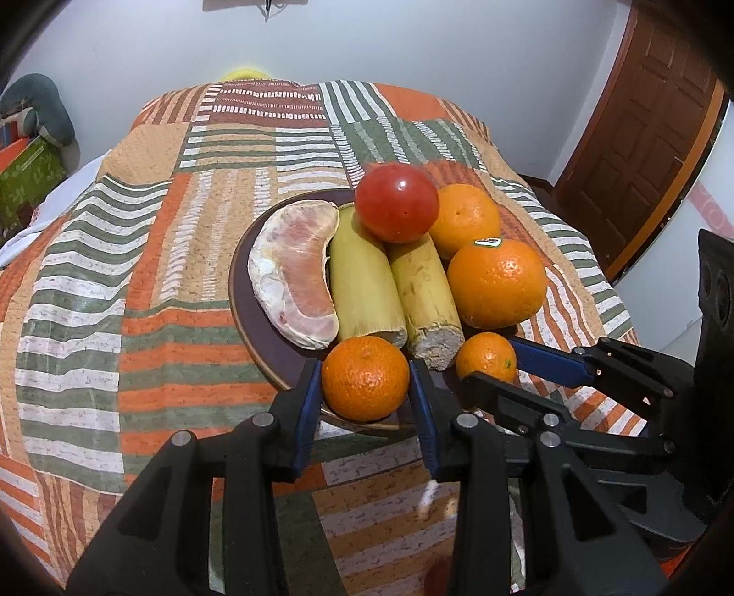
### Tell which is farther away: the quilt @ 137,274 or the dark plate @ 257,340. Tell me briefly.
The quilt is further away.

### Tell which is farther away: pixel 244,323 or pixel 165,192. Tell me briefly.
Pixel 165,192 is further away.

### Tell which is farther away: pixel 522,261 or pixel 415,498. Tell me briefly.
Pixel 522,261 is further away.

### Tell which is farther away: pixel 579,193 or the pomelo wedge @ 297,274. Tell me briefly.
Pixel 579,193 is further away.

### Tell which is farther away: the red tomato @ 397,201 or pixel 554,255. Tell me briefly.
Pixel 554,255 is further away.

